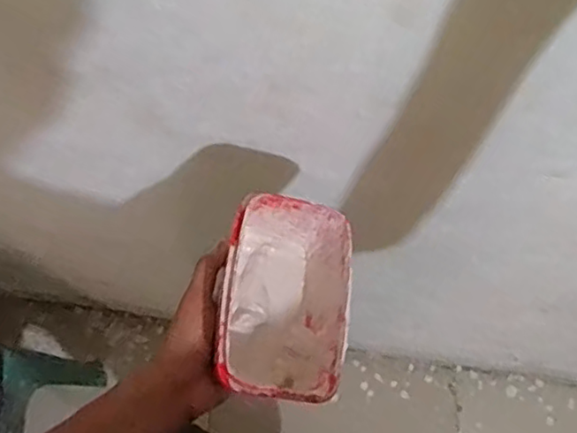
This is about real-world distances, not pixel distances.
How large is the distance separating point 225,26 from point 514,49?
0.200 m

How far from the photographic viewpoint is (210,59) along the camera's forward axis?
51.2 centimetres

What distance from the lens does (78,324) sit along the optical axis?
1.581 meters

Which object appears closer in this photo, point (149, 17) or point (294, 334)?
point (149, 17)

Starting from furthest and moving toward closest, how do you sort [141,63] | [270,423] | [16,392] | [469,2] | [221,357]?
1. [270,423]
2. [16,392]
3. [141,63]
4. [221,357]
5. [469,2]

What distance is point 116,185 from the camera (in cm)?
77.3

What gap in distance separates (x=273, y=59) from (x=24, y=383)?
0.917 m

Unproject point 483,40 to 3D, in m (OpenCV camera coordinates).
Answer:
(0.126, -0.114, 0.416)

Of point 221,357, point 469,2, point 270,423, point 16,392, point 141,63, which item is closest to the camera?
point 469,2

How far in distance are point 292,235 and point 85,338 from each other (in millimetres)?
1168

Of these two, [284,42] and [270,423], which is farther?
[270,423]

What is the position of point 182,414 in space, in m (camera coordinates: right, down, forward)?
(-0.085, 0.160, 0.510)

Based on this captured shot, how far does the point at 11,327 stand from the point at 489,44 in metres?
1.471

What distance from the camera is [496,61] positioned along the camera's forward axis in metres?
0.429

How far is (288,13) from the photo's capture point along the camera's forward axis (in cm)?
44.3

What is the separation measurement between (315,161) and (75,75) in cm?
24.1

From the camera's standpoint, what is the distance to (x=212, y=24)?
18.32 inches

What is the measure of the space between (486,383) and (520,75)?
4.119 feet

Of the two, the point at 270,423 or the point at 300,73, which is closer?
the point at 300,73

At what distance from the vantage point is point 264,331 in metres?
0.548

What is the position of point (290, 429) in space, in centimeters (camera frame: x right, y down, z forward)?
(0.4, 50.8, 151.1)

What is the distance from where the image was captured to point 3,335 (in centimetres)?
156.6

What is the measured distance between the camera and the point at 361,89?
20.11 inches
